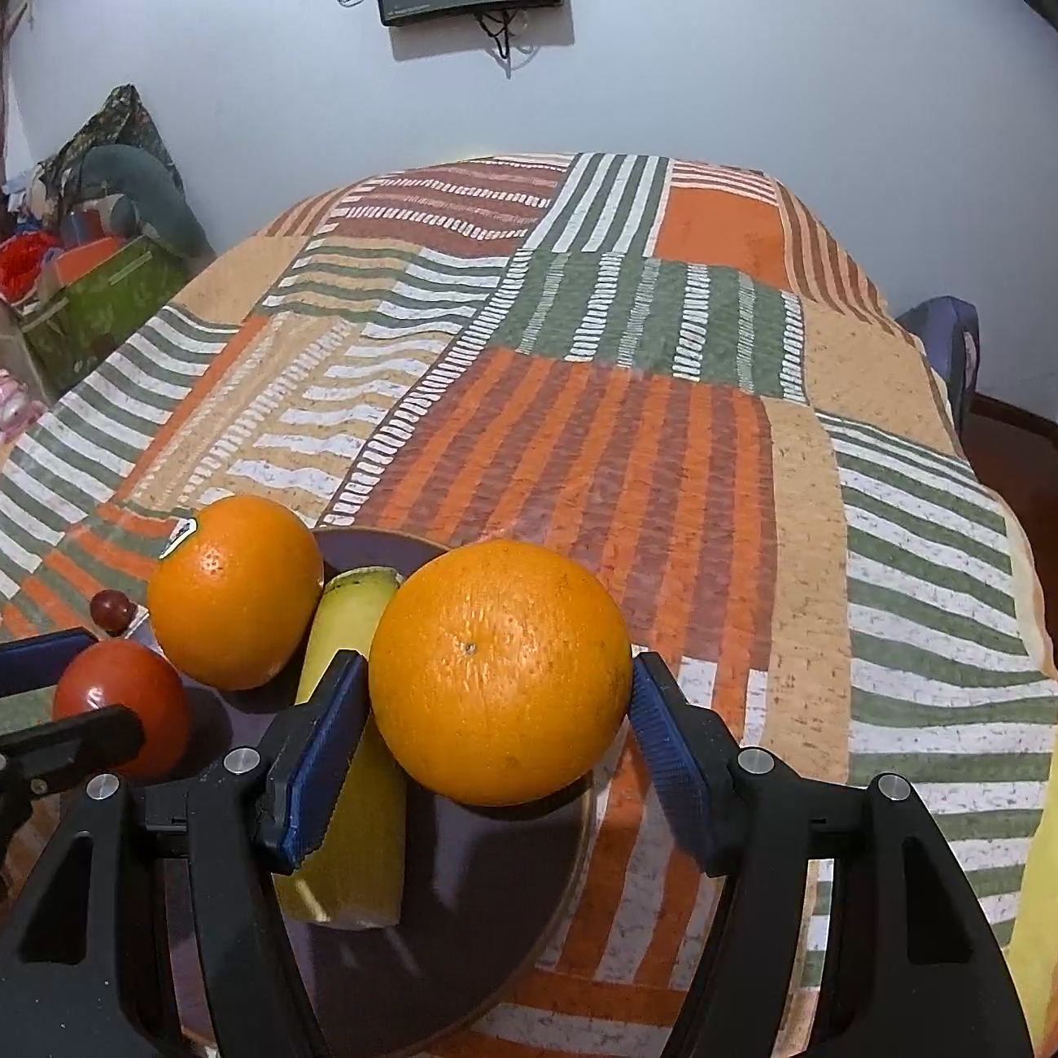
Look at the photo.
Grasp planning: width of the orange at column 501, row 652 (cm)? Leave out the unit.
5.8

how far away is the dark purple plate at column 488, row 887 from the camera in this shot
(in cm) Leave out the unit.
10.9

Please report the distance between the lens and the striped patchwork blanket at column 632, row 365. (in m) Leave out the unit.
0.273

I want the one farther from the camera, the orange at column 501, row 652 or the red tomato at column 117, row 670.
red tomato

